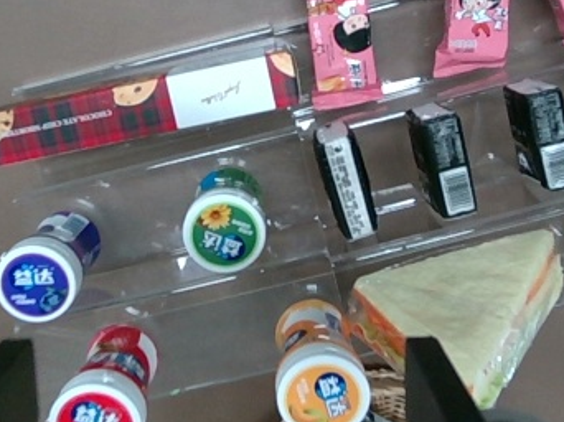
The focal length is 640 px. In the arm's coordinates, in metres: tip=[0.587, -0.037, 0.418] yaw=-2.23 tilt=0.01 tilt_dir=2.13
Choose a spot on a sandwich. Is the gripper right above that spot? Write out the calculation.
Sandwich: pixel (484, 297)
Where the gripper would land: (259, 124)
Gap right in the image ≈ 0.139 m
Gap up in the image ≈ -0.087 m
Image right, in the arm's axes = (cos(yaw), sin(yaw)) = (cos(-2.23), sin(-2.23)) = (-0.612, -0.790)
Image up, in the arm's axes = (-sin(yaw), cos(yaw)) = (0.790, -0.612)
Move = gap right * image right + gap up * image up = 0.139 * (-0.612, -0.790) + (-0.087) * (0.790, -0.612) = (-0.154, -0.057) m
New position = tip + move = (0.587, -0.037) + (-0.154, -0.057) = (0.433, -0.094) m
Length of the move = sqrt((-0.154)^2 + (-0.057)^2) = 0.164 m
Lined up (within 0.02 m)? 0.164 >= 0.02, so no
